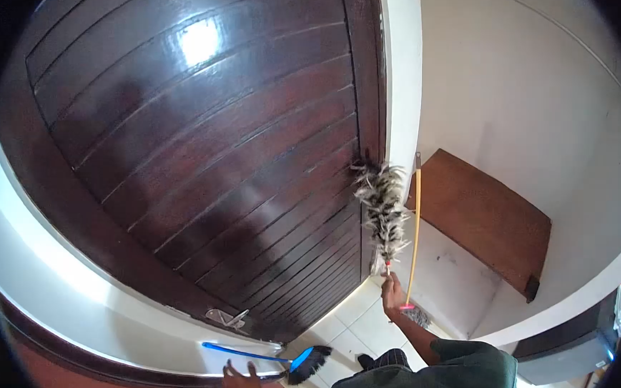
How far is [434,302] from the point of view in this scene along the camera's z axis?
1286 mm

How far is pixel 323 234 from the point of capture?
31.35 inches

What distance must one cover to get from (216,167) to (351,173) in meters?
0.43

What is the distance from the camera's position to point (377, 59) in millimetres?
500

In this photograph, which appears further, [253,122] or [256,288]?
[256,288]

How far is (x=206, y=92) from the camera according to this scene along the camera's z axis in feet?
1.03

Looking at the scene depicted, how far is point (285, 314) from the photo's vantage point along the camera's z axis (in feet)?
3.27

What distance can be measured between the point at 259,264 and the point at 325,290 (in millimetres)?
627

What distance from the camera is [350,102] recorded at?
54.0cm

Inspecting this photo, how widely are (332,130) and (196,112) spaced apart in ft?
1.16

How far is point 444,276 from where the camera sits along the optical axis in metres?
1.35

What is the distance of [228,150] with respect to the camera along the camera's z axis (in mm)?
400

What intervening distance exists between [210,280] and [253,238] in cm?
18.7

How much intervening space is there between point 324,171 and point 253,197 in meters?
0.22

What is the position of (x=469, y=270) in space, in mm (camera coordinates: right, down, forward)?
(1242, 599, 1314)

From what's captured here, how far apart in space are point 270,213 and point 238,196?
113mm

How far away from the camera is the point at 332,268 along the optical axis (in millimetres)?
1027

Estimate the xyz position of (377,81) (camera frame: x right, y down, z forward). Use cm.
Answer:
(19.0, -32.2, 54.9)

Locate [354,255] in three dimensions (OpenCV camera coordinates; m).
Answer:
(0.227, 0.324, 1.106)
